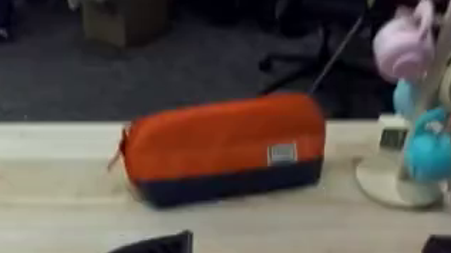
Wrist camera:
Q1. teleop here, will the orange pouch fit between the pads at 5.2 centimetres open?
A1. no

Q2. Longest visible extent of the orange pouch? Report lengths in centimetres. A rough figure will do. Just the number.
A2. 23

